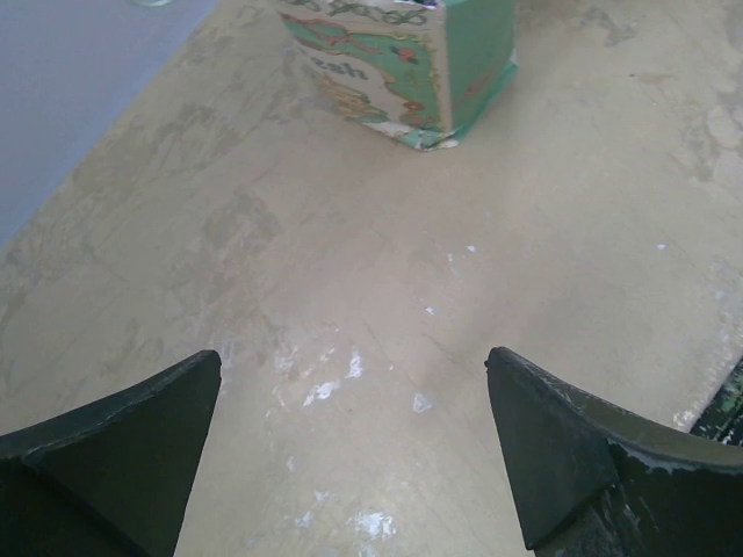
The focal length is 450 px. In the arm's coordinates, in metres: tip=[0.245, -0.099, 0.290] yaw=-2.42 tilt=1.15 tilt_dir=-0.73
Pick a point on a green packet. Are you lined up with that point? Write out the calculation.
Green packet: pixel (411, 70)
Where the gripper would land if lowered vertically: (438, 399)
Offset right in the picture ≈ 0.004 m
Offset up in the picture ≈ 0.233 m
Picture right, in the arm's axes = (cos(yaw), sin(yaw)) = (cos(-2.42), sin(-2.42)) = (-0.751, -0.661)
Picture up, in the arm's axes = (-sin(yaw), cos(yaw)) = (0.661, -0.751)
Move = offset right × picture right + offset up × picture up = 0.004 × (-0.751, -0.661) + 0.233 × (0.661, -0.751) = (0.151, -0.178) m
Target = tip + move = (0.245, -0.099) + (0.151, -0.178) = (0.396, -0.277) m
Length of the move = √(0.151² + (-0.178)²) = 0.233 m
Lined up (within 0.02 m)? 0.233 ≥ 0.02, so no
